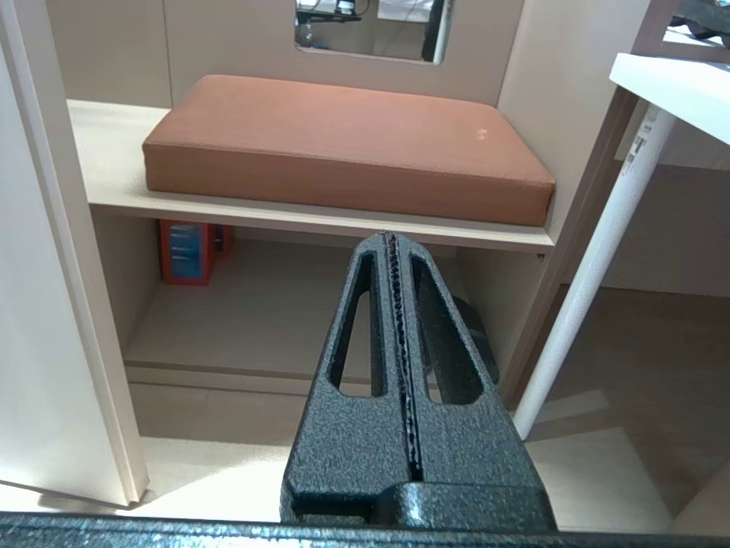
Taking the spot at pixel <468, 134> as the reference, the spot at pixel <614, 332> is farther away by 14.7 inches.
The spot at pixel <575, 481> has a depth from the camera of 38.1 inches.
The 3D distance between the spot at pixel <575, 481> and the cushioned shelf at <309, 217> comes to 28.2 inches.
